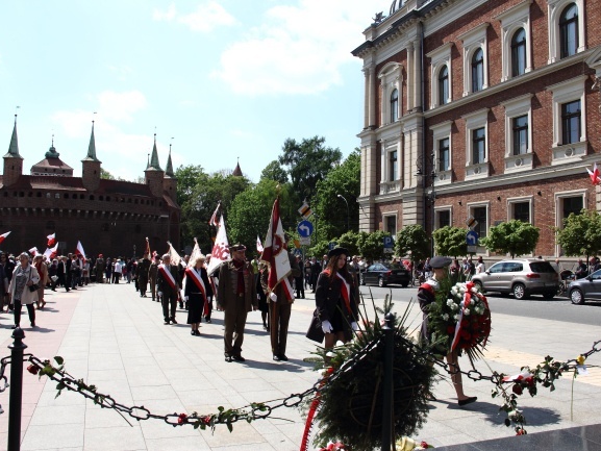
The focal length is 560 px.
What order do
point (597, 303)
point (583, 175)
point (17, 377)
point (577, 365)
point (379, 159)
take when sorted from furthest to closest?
point (379, 159), point (583, 175), point (597, 303), point (577, 365), point (17, 377)

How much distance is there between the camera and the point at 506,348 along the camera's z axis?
34.7 feet

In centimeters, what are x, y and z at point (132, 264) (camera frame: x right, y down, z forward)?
(-1406, 323, 4703)

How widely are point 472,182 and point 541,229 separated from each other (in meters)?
5.94

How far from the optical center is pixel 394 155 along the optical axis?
136 ft

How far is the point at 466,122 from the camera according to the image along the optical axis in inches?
1366

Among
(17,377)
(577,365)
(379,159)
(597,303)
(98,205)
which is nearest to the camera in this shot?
(17,377)

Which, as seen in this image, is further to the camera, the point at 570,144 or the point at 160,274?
the point at 570,144

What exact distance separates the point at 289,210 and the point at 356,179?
16750 millimetres

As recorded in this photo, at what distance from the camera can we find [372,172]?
43.3m

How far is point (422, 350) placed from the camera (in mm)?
4182

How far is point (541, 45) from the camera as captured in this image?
29.4 m

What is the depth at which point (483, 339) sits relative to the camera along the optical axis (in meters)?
6.29

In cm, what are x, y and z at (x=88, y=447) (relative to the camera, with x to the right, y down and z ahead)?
(-191, 200, 505)

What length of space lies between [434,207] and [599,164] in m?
12.2

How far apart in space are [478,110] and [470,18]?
5.83 metres

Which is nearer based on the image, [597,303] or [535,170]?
[597,303]

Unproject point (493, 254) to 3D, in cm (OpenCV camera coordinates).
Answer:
(1076, 163, 3148)

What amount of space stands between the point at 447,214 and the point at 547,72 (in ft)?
35.3

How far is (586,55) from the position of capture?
1038 inches

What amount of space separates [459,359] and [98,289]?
96.1 ft

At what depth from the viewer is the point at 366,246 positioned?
128ft
